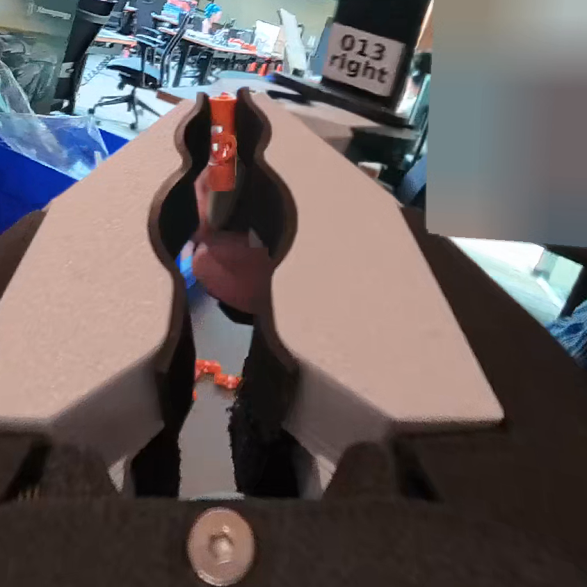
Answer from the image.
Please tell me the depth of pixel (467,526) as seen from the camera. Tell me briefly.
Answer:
It's about 60 millimeters away.
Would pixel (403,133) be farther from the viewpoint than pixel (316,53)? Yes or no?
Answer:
no
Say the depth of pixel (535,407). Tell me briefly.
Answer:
It's about 73 millimeters away.
